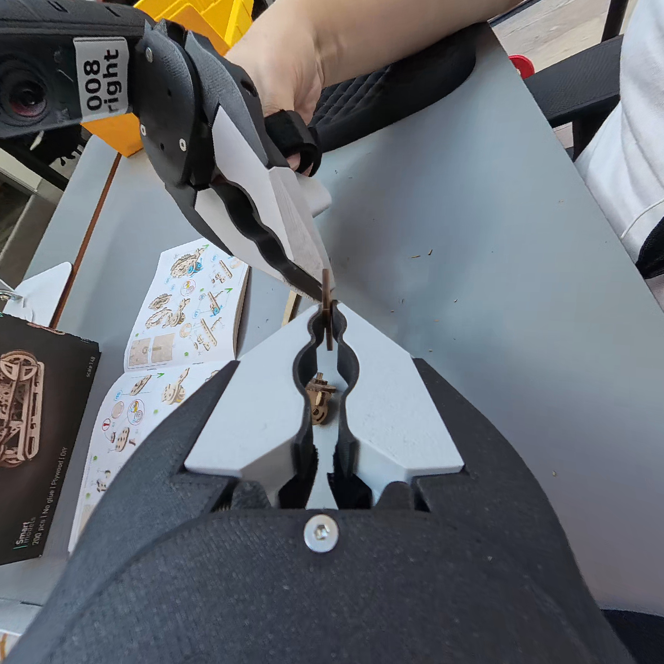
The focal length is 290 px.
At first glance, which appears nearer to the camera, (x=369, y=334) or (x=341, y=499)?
(x=369, y=334)

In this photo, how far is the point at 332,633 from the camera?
4.0 cm

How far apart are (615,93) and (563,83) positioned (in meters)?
0.058

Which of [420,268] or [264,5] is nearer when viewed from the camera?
[420,268]

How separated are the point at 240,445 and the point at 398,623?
0.044m

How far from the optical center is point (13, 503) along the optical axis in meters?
0.237

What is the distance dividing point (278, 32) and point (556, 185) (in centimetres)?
20.8

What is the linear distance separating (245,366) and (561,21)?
6.521 feet

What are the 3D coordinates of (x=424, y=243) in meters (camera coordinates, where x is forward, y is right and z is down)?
(0.215, 0.068, -0.065)

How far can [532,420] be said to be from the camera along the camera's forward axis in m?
0.150

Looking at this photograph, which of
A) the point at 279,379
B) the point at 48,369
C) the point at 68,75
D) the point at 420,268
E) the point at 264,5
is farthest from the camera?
the point at 264,5

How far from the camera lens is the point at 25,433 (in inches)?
9.95

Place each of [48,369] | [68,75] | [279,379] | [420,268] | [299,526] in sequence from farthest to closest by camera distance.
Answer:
[48,369]
[420,268]
[68,75]
[279,379]
[299,526]

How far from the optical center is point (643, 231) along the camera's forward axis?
0.587 feet

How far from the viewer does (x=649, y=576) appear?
11.6 cm

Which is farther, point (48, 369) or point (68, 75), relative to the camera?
point (48, 369)

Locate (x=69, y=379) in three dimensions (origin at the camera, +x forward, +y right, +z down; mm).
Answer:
(292, -265, 48)

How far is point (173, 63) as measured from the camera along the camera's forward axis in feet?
0.465

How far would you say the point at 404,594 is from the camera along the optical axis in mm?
44

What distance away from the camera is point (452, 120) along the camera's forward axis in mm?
248

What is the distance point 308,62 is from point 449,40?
6.16 inches

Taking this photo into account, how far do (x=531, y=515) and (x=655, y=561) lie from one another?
123 millimetres

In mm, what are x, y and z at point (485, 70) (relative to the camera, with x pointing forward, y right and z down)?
(254, 134, -229)
